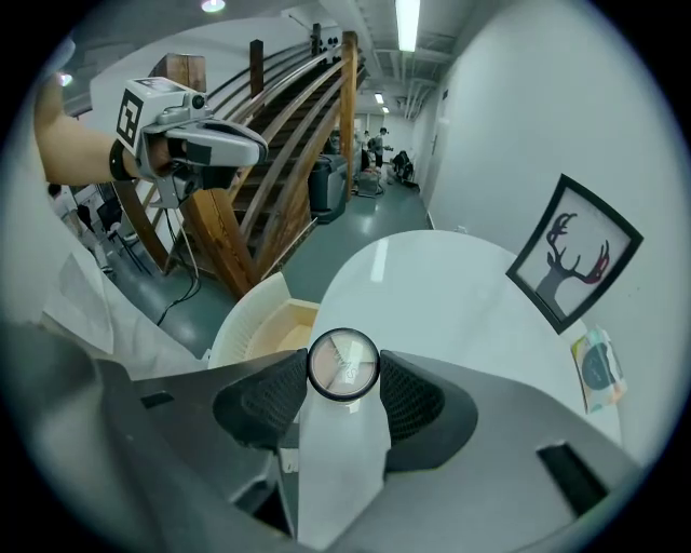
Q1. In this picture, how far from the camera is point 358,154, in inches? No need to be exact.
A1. 92

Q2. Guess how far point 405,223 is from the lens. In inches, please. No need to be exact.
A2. 79

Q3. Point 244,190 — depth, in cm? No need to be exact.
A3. 121

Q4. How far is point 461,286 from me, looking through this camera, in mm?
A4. 216

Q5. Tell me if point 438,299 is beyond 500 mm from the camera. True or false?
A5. False.

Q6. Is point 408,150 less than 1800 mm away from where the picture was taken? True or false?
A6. False.

